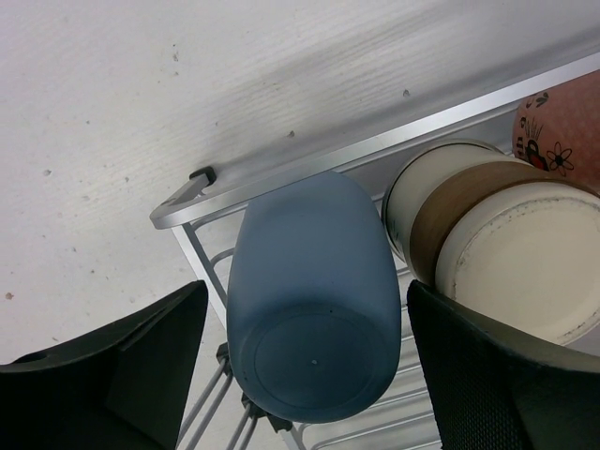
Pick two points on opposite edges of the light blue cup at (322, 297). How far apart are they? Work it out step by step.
True span ≈ 5.4 cm
Endpoints: (229, 297), (398, 297)
Span in pixels = 398 - 229 = 169 px
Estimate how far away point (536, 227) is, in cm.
11.9
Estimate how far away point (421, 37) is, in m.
0.216
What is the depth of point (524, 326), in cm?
13.2
